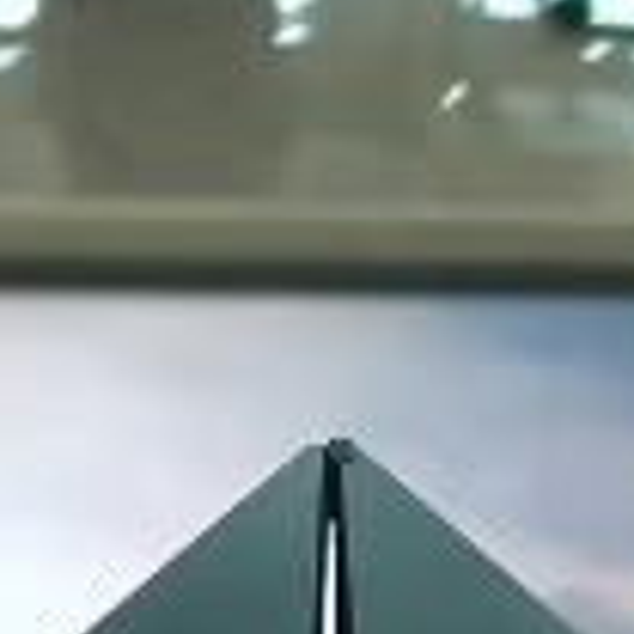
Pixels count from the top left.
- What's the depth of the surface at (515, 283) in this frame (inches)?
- Looks like 42.5 inches.
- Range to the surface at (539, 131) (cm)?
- About 248.1 centimetres from the camera.
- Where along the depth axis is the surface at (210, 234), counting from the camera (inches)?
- Roughly 42.3 inches from the viewpoint.
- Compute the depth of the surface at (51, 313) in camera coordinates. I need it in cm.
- About 99.9 centimetres from the camera.
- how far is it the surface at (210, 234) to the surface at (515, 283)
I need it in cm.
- Best guess: 22.7 centimetres.
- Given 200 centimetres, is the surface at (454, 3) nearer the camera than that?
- no
